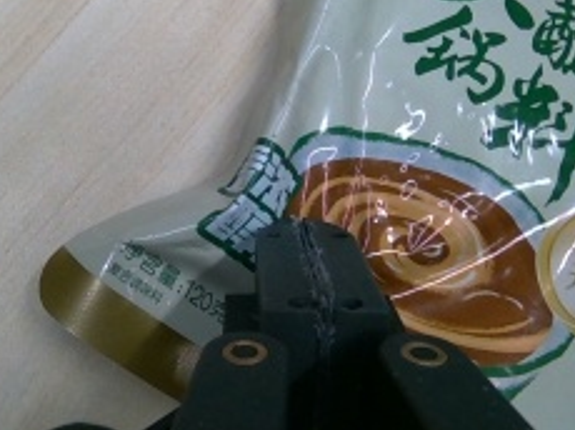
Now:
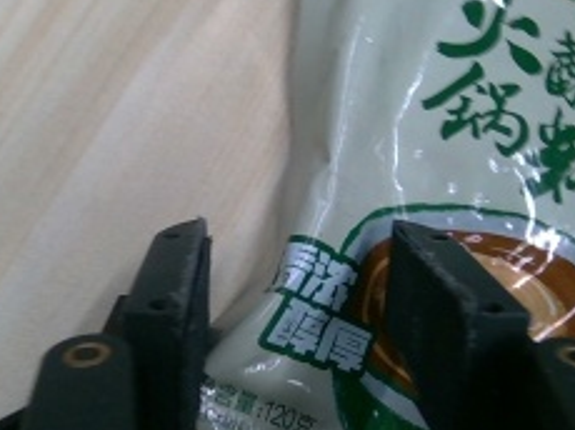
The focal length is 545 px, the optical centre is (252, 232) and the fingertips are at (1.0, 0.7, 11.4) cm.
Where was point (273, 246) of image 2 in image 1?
[238, 144]
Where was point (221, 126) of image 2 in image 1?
[194, 36]
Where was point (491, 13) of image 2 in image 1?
out of view
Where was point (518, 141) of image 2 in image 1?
[491, 90]
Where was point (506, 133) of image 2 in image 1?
[480, 81]
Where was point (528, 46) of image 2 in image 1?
[524, 1]
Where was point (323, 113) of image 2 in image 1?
[303, 20]
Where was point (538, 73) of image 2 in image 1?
[528, 29]
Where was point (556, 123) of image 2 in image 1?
[533, 80]
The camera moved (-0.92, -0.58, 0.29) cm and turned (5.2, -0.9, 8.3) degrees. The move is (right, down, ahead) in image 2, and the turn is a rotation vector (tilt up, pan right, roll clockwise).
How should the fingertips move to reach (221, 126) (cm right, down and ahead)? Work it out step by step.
In image 1: (194, 36)
Lens distortion: small
Without the rotation = (194, 36) rotated by (-5.2, 0.9, -8.3) degrees = (181, 100)
Disparity in x = 181 - 221 = -40 px
Pixels from centre = 181 - 252 = -71 px
Depth = (focal length × move right - pixels from centre × move ahead) / disparity = (545 × (-0.92) - (-71) × 0.29) / (-40) = (-501.4 - (-20.59)) / (-40) = -480.81 / (-40) = 12.0 cm
Right of the camera = (x - centre x) × depth / focal length = (221 - 252) × 12.0 / 545 = -0.7 cm
Down from the camera = (y - centre y) × depth / focal length = (126 - 232) × 12.0 / 545 = -2.3 cm
Offset = (right, down, depth) - fingertips = (-0.7, -2.3, 12.0) - (1.0, 0.7, 11.4) = (-1.7, -3.0, 0.6) cm
Between the fingers? no
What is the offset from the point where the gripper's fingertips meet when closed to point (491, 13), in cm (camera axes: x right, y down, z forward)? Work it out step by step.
In image 1: out of view, so can't triangulate
Estimated depth ≈ 11.6 cm
Right of the camera = (x - centre x) × depth / focal length = (491 - 252) × 11.6 / 545 = 5.1 cm
Down from the camera = (y - centre y) × depth / focal length = (13 - 232) × 11.6 / 545 = -4.7 cm
Offset = (right, down, depth) - fingertips = (5.1, -4.7, 11.6) - (1.0, 0.7, 11.4) = (4.1, -5.4, 0.2) cm
Between the fingers? no
